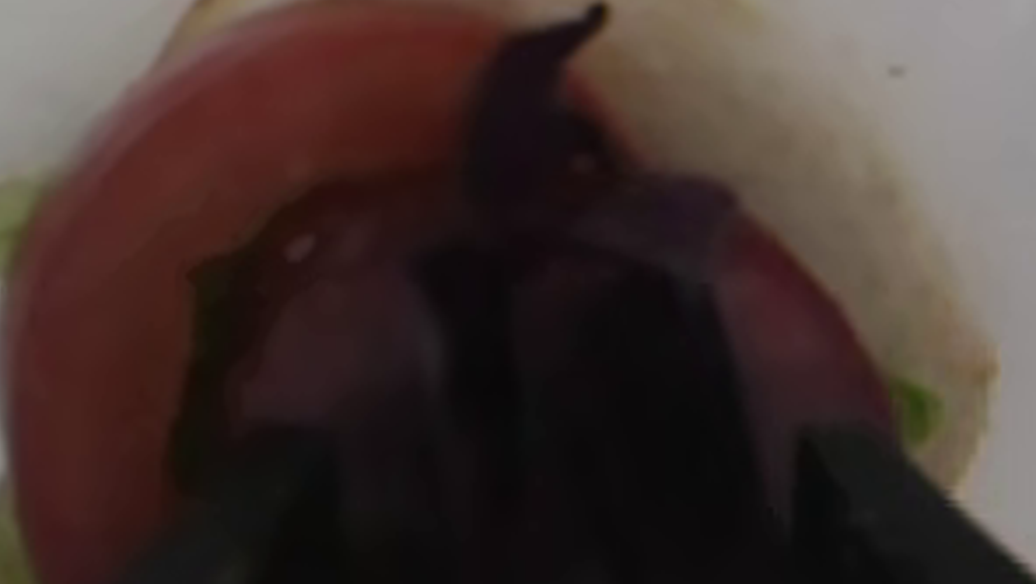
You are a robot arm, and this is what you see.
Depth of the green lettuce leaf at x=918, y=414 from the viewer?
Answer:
15.6 cm
